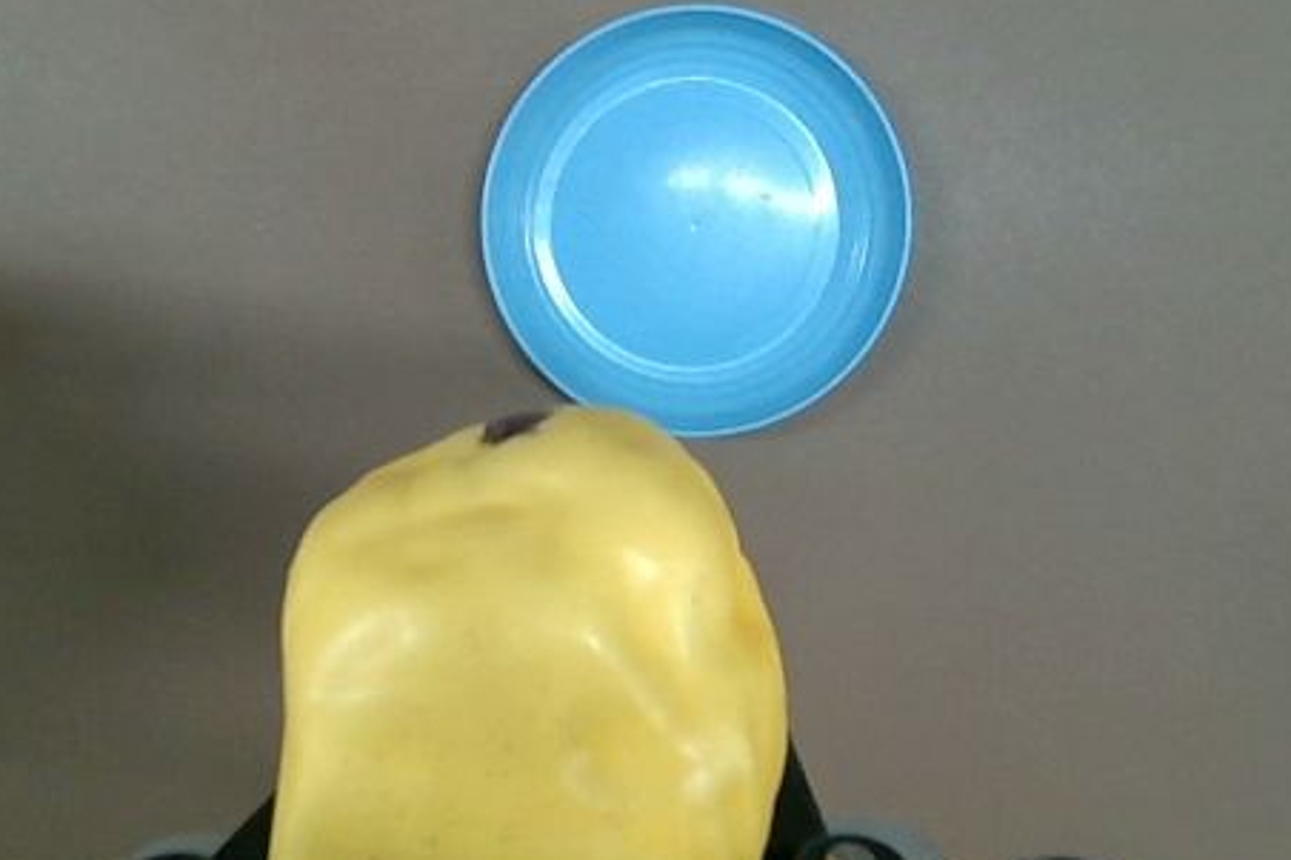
**How wide is the plate @ <695, 187>, so I know how far to open the claw?
A. 3.9 inches B. 7.7 inches**
B

